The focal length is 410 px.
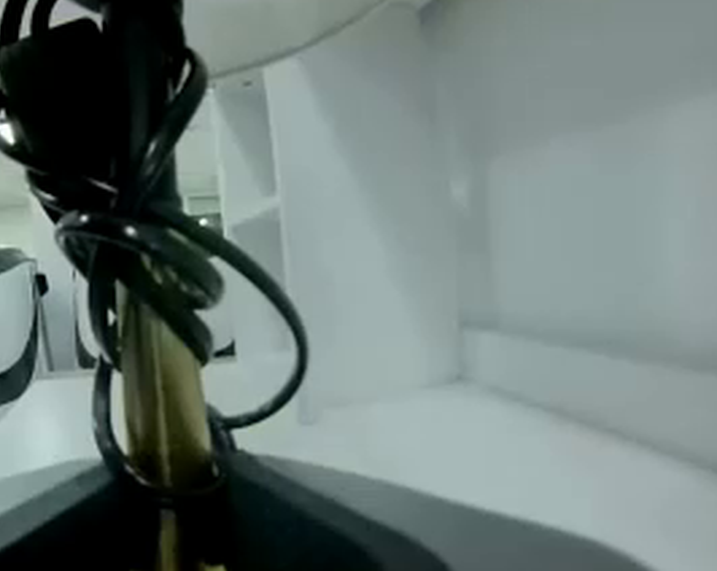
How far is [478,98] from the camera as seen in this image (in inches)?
19.64

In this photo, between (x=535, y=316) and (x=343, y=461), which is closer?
(x=343, y=461)

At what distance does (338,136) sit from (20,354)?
1.15 meters

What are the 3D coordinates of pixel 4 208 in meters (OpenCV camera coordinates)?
(-4.153, -0.933, 3.548)

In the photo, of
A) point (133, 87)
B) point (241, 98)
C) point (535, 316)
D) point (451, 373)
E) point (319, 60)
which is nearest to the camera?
point (133, 87)

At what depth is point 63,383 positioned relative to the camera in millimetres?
529

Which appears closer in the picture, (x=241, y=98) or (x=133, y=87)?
(x=133, y=87)

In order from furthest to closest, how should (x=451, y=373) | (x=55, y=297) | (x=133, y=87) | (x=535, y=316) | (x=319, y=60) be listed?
(x=55, y=297) → (x=451, y=373) → (x=535, y=316) → (x=319, y=60) → (x=133, y=87)

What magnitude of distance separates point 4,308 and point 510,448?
1249 millimetres

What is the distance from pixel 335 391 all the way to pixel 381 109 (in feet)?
1.06

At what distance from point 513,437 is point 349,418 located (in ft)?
0.53

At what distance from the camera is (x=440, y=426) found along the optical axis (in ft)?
1.39

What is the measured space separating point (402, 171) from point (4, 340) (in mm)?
1161

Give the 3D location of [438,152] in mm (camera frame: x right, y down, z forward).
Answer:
(103, -159, 519)

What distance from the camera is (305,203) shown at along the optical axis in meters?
0.43

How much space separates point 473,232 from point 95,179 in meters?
0.51

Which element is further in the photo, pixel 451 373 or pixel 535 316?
pixel 451 373

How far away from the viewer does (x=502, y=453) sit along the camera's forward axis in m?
0.36

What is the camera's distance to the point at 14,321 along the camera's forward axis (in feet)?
3.00

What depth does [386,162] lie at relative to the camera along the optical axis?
1.574 feet

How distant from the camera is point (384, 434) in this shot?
1.345 ft

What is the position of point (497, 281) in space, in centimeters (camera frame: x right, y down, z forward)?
(16.6, -0.4, 52.5)

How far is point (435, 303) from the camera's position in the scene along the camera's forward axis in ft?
1.71
